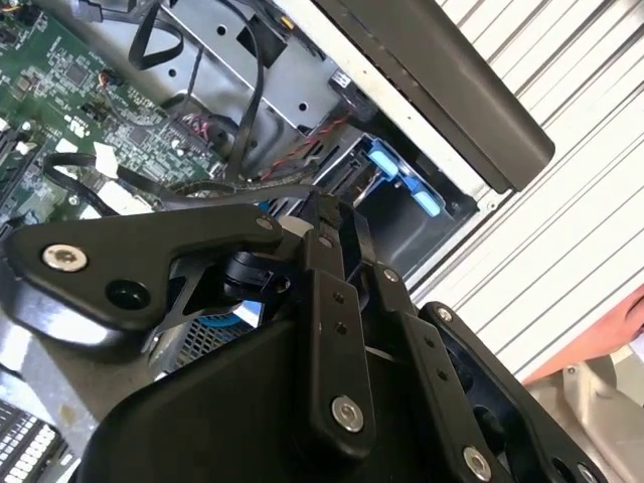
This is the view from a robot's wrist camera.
<question>I'd like the distance from the camera to the point at (119, 205). Measure in metres.</question>
<answer>0.322 m</answer>
<question>Please report the distance between the lens and the point at (455, 128). Measure in metres.</question>
<answer>0.181 m</answer>
<question>What is the depth value of the point at (191, 221)? Measure in metres.</question>
<answer>0.095 m</answer>
<question>Which is the closer of the two, the point at (407, 239) or the point at (63, 452)?</question>
<answer>The point at (407, 239)</answer>
<question>Which one's further back, the point at (547, 240) or the point at (361, 237)?</question>
<answer>The point at (547, 240)</answer>
<question>Next, the distance between the point at (547, 240) and the point at (63, 452). Measure in metres.</question>
<answer>0.486 m</answer>
